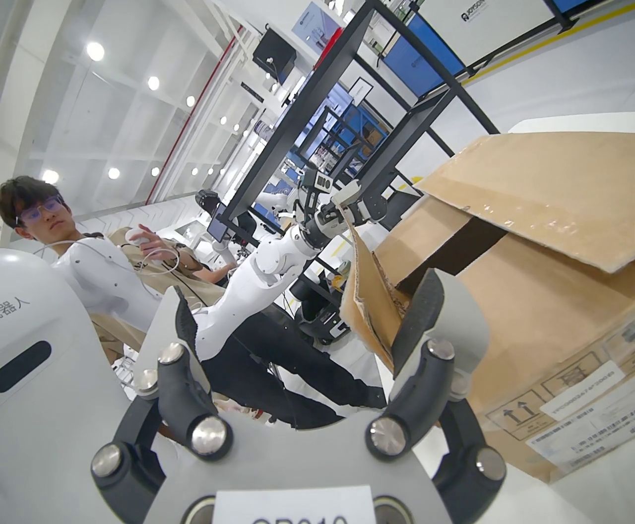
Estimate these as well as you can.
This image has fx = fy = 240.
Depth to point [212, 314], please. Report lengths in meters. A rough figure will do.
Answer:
0.57 m.
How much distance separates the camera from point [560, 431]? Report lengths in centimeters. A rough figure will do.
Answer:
14 cm.
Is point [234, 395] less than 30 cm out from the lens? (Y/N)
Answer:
N.
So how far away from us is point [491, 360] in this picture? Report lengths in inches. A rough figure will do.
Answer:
6 in.
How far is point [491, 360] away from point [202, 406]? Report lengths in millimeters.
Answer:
171 mm.
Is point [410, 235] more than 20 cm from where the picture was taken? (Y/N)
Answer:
Y.
